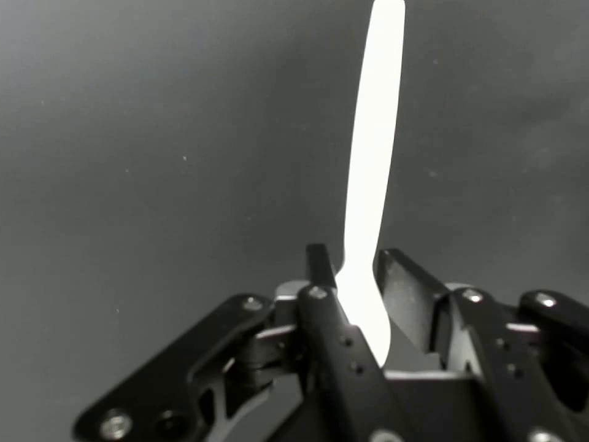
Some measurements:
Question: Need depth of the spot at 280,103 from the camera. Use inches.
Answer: 8.3in.

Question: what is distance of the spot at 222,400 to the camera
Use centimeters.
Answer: 10.2cm.

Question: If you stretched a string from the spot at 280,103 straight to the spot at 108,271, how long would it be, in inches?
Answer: 5.5in.

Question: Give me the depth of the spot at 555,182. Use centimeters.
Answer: 23.2cm.

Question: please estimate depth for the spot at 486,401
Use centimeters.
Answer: 8.2cm.

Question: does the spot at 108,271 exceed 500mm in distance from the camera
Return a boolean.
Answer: False

